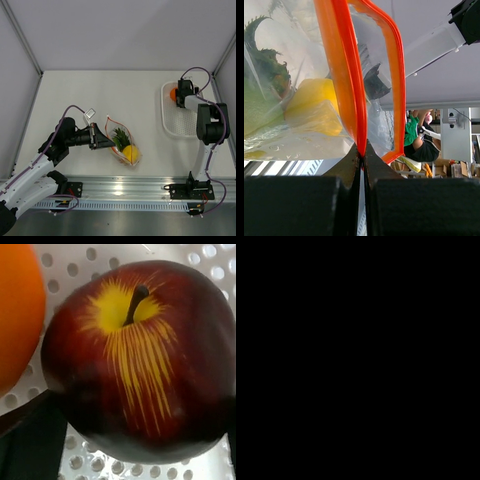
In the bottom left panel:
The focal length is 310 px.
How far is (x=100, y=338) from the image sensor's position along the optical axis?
0.318 feet

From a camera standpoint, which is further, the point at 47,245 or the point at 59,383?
the point at 47,245

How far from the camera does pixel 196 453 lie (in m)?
0.104

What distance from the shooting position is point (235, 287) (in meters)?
0.153

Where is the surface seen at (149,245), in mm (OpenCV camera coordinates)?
(17, -62, 163)

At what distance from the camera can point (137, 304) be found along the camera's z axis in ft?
0.327

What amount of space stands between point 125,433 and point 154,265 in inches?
2.31

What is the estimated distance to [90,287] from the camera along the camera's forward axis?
0.112m

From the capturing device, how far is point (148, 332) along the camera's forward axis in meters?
0.093

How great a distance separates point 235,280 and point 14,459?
0.427 feet

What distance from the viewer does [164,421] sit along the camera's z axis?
0.303 ft

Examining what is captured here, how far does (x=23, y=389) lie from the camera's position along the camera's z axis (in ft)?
0.497

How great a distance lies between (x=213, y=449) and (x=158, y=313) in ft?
0.172

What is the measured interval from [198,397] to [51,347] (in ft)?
0.170

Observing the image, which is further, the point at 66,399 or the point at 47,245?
the point at 47,245

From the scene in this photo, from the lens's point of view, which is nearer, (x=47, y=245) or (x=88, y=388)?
(x=88, y=388)

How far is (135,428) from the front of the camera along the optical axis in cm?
9.5

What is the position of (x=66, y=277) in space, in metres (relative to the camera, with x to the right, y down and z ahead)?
(-0.025, -0.041, 0.152)

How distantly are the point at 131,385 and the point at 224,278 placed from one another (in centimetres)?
9.6

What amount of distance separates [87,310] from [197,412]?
4.9 cm

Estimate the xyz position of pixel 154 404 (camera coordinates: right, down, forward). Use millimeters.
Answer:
(11, 13, 92)
